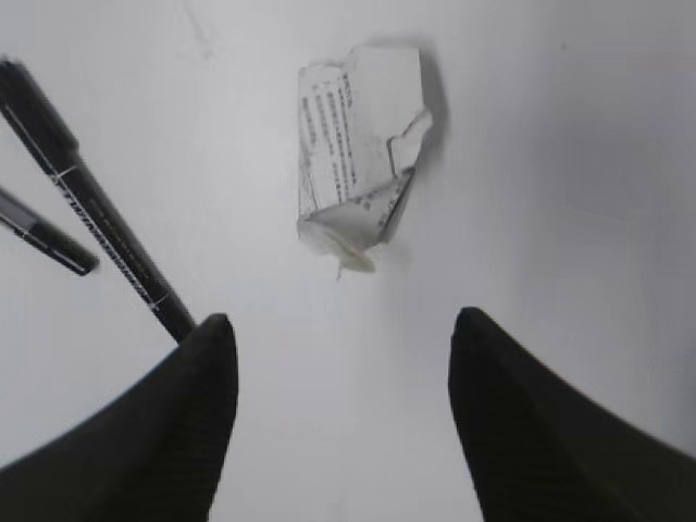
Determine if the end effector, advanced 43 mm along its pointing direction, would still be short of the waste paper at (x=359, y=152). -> yes
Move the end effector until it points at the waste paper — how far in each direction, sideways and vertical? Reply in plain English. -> 7 mm to the right and 24 mm up, then it's aligned.
